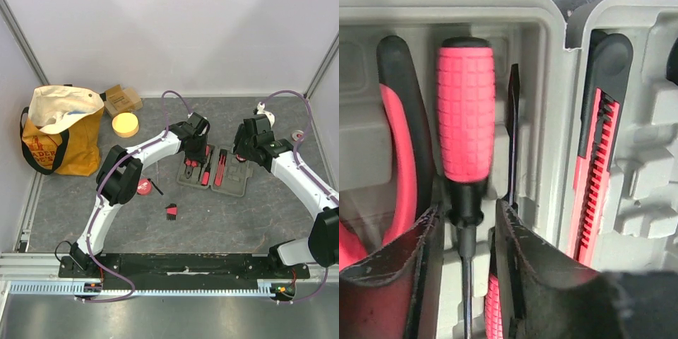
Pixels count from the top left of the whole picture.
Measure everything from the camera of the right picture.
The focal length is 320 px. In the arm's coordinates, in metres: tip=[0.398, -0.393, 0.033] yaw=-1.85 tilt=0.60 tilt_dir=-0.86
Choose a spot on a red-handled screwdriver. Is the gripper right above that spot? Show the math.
Red-handled screwdriver: pixel (464, 127)
Spot straight below the gripper: (468, 210)
Gap right in the picture: about -0.005 m
Gap up in the picture: about 0.041 m
Picture right, in the arm's axes = (cos(yaw), sin(yaw)) = (cos(-1.85), sin(-1.85)) = (-0.276, -0.961)
Picture up, in the arm's axes = (-sin(yaw), cos(yaw)) = (0.961, -0.276)
Move = gap right * picture right + gap up * picture up = -0.005 * (-0.276, -0.961) + 0.041 * (0.961, -0.276) = (0.041, -0.007) m
Goal = tip + move = (0.398, -0.393) + (0.041, -0.007) = (0.439, -0.400) m
Length of the move = sqrt(0.041^2 + (-0.007)^2) = 0.042 m
Lined up (within 0.02 m)? 0.042 >= 0.02, so no
